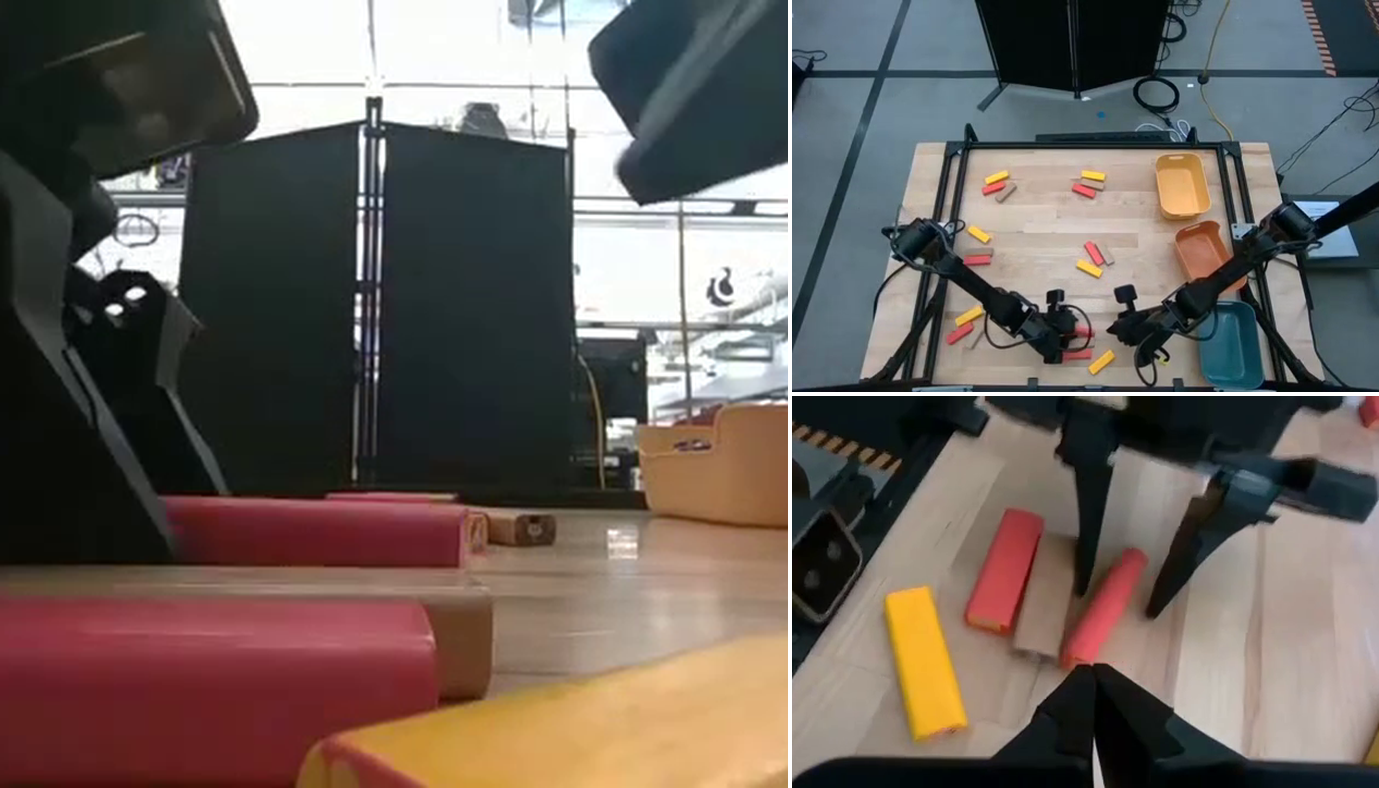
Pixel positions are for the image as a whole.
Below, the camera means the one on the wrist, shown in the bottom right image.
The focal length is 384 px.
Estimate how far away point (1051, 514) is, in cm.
24.6
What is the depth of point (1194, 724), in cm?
19.4
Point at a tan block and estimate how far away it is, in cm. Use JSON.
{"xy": [1041, 609], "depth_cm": 20.1}
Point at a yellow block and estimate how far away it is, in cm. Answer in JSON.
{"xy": [925, 661], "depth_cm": 17.7}
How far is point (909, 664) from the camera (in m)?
0.176
